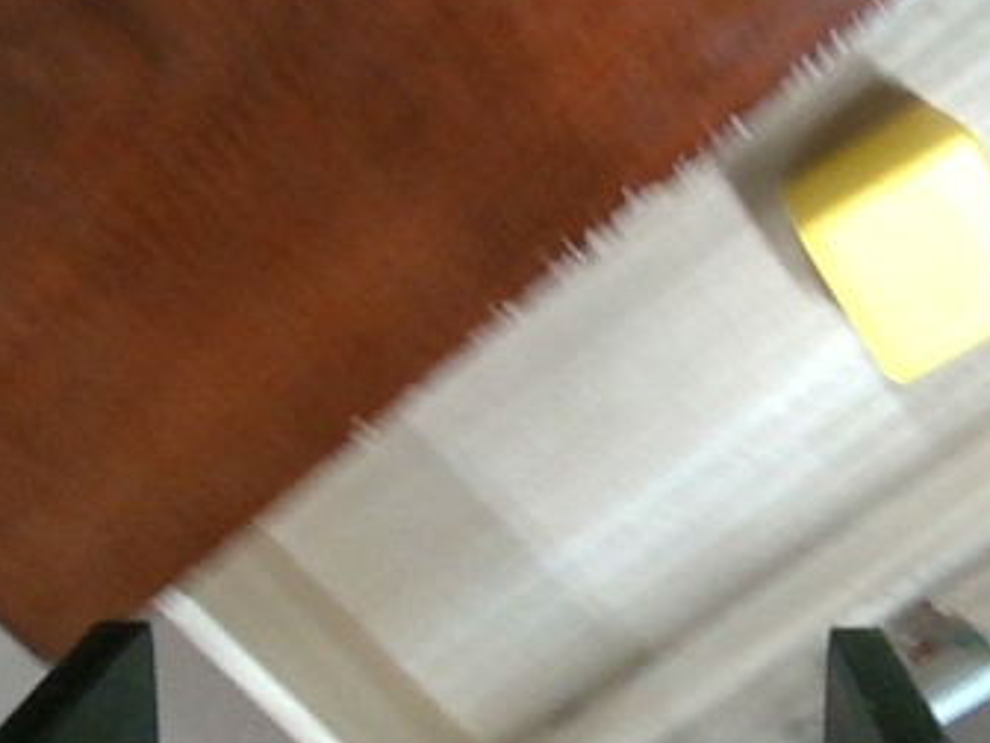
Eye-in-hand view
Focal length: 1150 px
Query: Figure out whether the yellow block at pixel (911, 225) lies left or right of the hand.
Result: right
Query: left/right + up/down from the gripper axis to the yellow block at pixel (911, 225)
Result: 97 millimeters to the right and 59 millimeters up
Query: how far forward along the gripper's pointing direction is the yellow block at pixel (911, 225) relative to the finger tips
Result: about 126 millimeters
